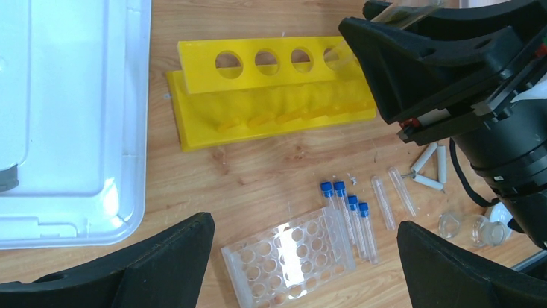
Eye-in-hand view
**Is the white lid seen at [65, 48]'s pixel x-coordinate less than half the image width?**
yes

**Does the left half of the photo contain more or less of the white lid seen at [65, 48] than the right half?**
more

